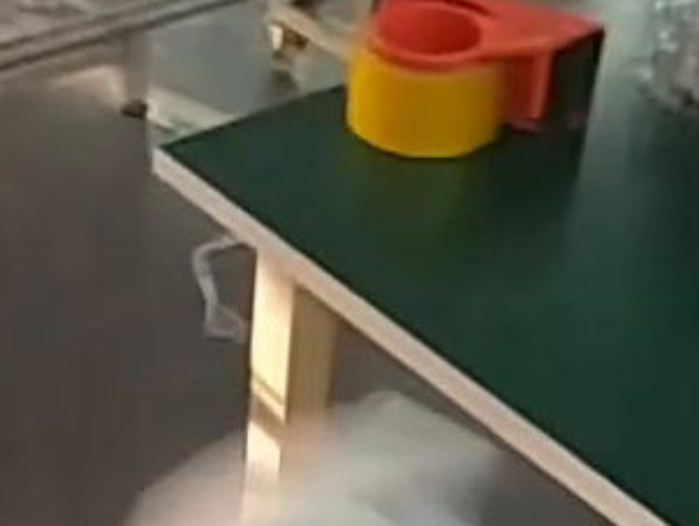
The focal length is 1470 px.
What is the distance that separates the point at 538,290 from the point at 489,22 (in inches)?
7.54

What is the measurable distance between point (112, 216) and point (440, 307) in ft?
5.285

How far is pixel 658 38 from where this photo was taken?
1.099 m

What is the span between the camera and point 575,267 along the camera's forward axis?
1.051 metres

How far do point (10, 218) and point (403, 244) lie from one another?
1622mm

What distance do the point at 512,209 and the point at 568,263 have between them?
0.054 m

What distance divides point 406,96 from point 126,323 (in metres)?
1.725

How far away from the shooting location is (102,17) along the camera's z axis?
2198 millimetres

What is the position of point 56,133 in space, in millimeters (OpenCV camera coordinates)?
(-510, -227, 2555)

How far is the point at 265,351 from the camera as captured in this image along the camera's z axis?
103.3 centimetres

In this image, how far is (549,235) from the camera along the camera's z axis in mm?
1054

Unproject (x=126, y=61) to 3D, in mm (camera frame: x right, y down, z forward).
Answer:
(-384, -346, 2534)

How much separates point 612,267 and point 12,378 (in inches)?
69.75

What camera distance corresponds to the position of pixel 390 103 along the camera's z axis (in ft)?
3.240

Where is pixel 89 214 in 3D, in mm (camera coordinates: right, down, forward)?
(-463, -87, 2607)

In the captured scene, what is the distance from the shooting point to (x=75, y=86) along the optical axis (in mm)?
2540

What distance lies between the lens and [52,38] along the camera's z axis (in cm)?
211.6

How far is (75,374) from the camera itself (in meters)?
2.648
